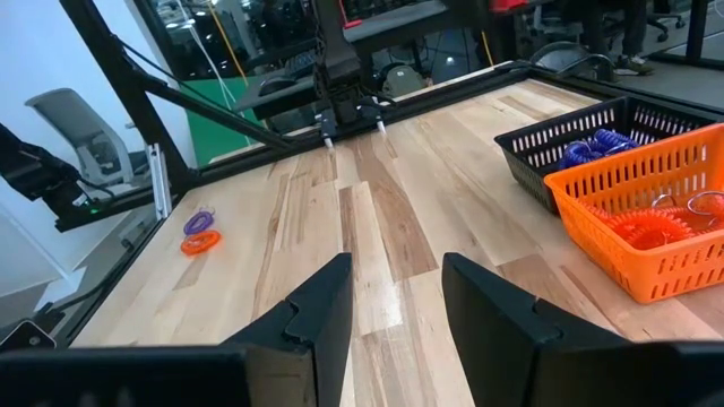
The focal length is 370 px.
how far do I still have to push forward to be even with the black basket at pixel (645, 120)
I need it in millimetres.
Approx. 287 millimetres.

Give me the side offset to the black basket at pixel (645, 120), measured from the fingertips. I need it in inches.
Roughly 10.8 inches right.

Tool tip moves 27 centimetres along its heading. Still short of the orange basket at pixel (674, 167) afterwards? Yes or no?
No.

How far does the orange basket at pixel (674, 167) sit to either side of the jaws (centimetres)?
Probably 24.4 centimetres right.

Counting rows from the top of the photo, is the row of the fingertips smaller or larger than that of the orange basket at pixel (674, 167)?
The row number is larger for the fingertips.

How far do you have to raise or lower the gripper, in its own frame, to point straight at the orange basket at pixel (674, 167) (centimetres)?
It's 2.2 centimetres down in the gripper's frame.

